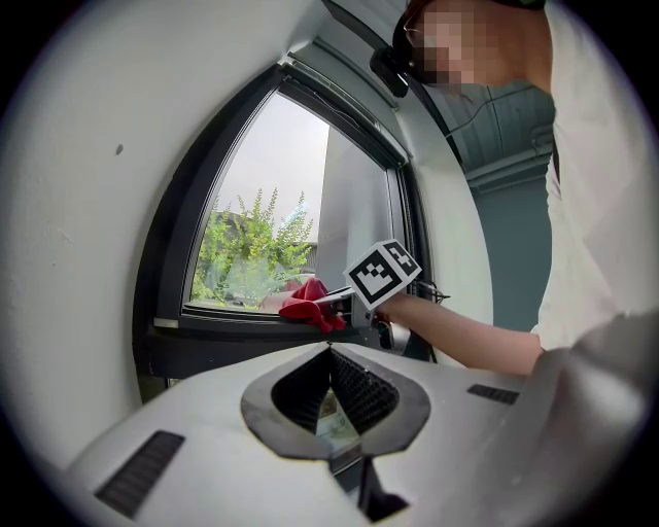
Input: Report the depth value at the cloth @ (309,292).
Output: approximately 30.0 cm
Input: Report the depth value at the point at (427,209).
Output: approximately 61.9 cm
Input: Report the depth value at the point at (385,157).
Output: approximately 65.5 cm
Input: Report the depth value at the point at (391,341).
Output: approximately 21.8 cm
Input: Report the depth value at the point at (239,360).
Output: approximately 18.7 cm
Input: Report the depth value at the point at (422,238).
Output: approximately 59.4 cm
